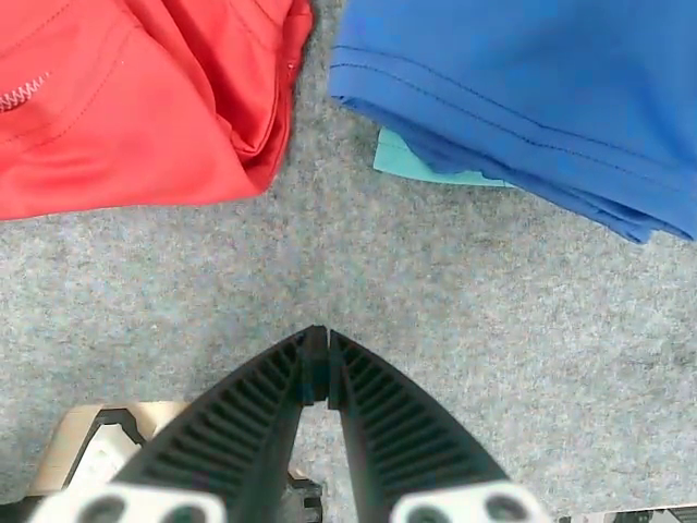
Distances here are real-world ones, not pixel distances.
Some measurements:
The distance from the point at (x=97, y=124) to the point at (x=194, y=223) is fifty-six millimetres.
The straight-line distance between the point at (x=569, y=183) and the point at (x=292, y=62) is one hundred twenty-one millimetres.
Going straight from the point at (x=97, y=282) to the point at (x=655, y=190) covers two hundred thirty-five millimetres.
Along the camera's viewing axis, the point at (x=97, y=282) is two hundred thirty-four millimetres out.
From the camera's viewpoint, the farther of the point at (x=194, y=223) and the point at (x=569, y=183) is the point at (x=194, y=223).
